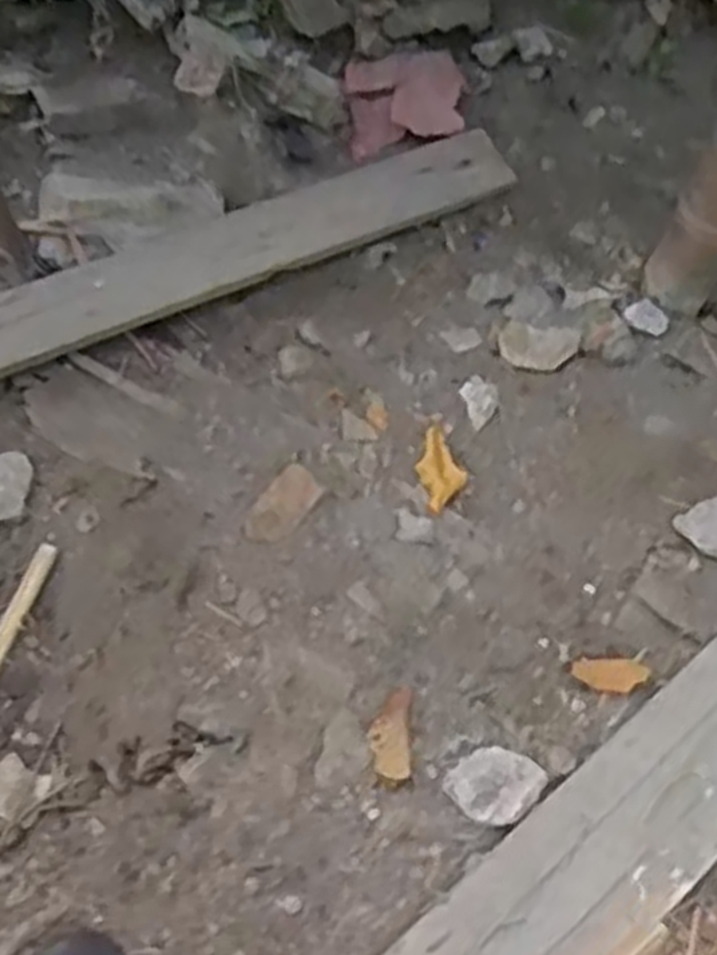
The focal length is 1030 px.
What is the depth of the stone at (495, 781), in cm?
77.4
